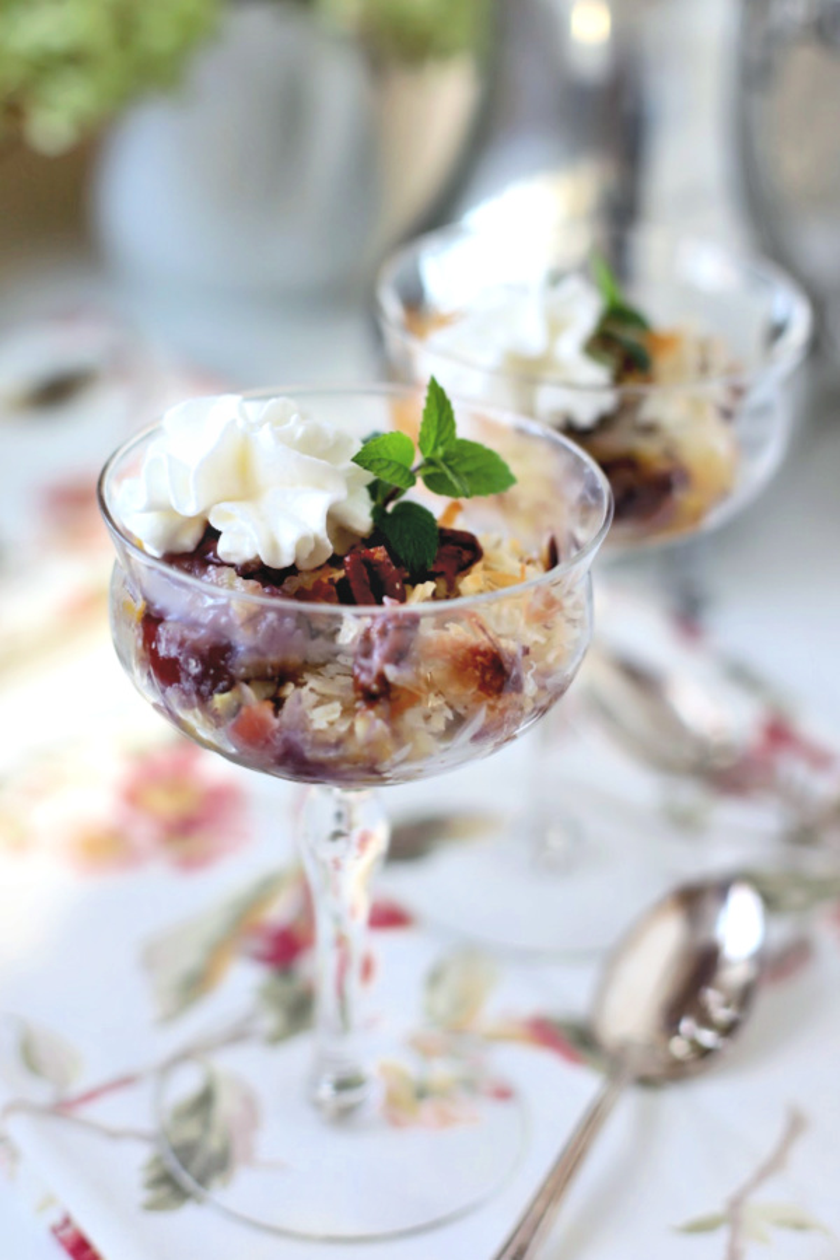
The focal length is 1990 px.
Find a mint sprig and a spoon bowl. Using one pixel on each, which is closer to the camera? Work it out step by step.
Mint sprig: pixel (434, 471), depth ≈ 36.9 cm
Spoon bowl: pixel (682, 980), depth ≈ 43.8 cm
Depths: 36.9 < 43.8
Closer: mint sprig
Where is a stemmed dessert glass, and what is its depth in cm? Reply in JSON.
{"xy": [345, 751], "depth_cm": 33.7}
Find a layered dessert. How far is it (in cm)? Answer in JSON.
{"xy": [339, 590], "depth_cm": 34.7}
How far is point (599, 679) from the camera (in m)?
0.531
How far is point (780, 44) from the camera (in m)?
0.592
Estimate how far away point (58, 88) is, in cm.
60.4
